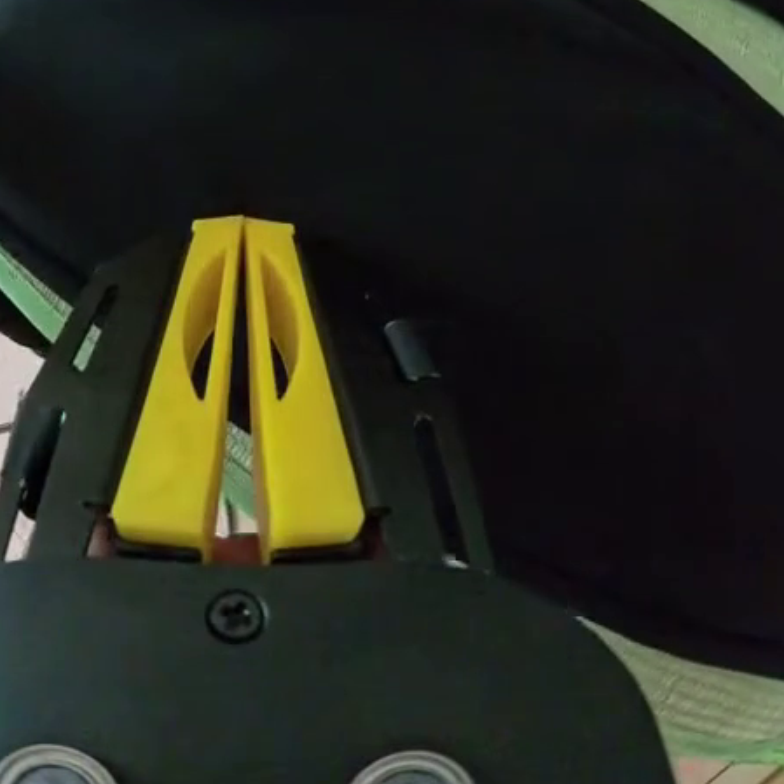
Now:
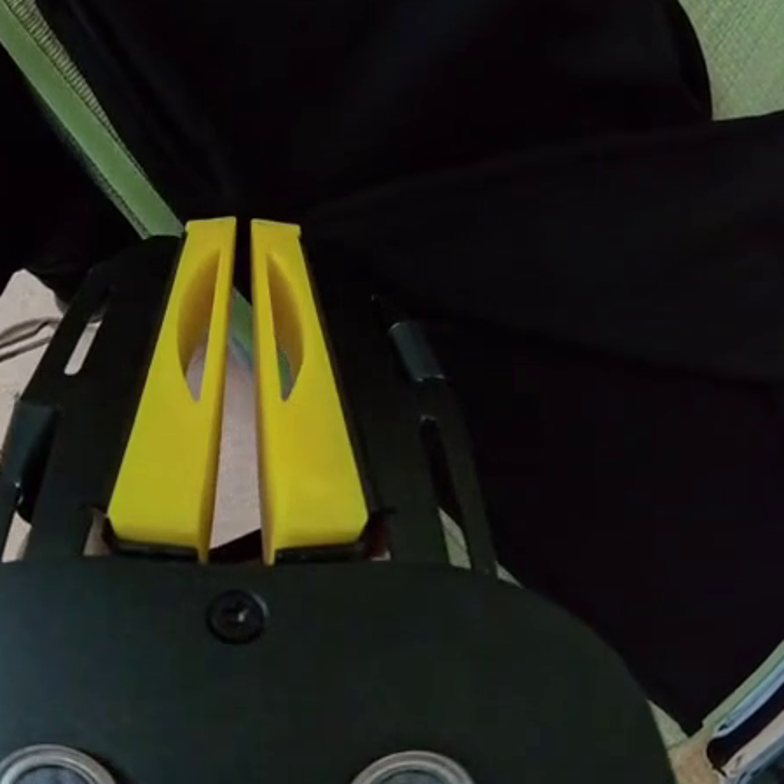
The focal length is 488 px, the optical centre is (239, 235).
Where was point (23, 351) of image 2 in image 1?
hidden
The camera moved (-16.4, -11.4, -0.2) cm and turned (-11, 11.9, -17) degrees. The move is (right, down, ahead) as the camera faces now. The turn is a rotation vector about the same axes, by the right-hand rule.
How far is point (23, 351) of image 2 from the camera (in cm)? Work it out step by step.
Same point in image 1: hidden, so can't triangulate
Estimated depth ≈ 74.4 cm
